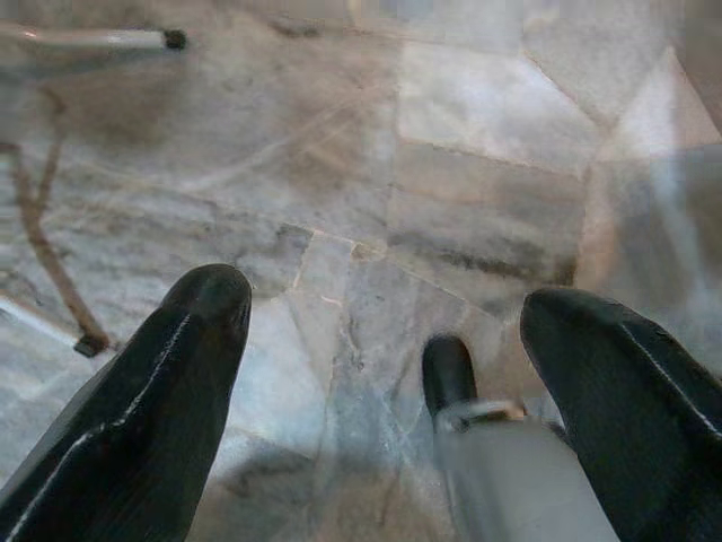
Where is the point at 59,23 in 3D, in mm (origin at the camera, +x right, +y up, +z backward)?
(-569, 461, -846)

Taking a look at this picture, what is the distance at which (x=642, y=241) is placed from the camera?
63.3 cm

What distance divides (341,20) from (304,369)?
1.804 feet

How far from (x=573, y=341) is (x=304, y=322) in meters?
0.61

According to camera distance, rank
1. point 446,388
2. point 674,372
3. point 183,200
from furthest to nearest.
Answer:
point 183,200 → point 446,388 → point 674,372

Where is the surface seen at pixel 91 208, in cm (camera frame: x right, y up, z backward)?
(-45.3, 10.1, -75.4)

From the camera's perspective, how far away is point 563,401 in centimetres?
8.6

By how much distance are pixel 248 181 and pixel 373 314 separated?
28.8 cm

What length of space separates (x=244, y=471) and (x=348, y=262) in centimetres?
34.3

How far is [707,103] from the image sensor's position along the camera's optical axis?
0.64 m

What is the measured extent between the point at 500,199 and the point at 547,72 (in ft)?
0.68

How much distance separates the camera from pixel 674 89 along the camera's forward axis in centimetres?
65.0

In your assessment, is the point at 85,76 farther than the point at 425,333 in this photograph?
Yes

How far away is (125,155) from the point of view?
76.5cm

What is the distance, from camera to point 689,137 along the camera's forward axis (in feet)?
2.10

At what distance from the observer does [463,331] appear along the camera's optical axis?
64.8cm

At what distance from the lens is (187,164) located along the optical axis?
0.74m

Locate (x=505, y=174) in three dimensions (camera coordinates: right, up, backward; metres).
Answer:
(0.210, 0.139, -0.665)

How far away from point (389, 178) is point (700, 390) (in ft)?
2.11

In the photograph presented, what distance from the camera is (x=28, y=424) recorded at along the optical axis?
2.342 ft

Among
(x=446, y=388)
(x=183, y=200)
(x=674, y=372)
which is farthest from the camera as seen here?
(x=183, y=200)

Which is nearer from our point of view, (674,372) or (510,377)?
(674,372)

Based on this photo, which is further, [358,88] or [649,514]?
[358,88]
